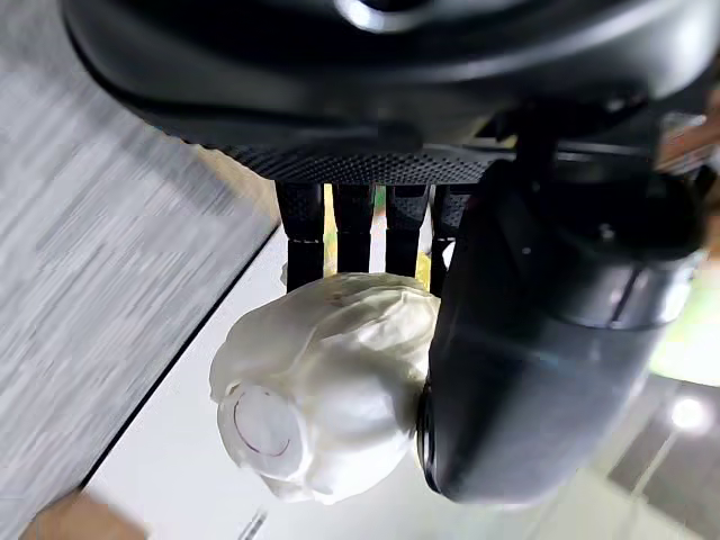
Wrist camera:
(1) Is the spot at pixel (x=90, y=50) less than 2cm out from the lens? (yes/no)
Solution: no
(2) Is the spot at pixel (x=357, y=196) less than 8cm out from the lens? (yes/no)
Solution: no
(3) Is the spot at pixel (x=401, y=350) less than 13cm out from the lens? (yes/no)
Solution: yes
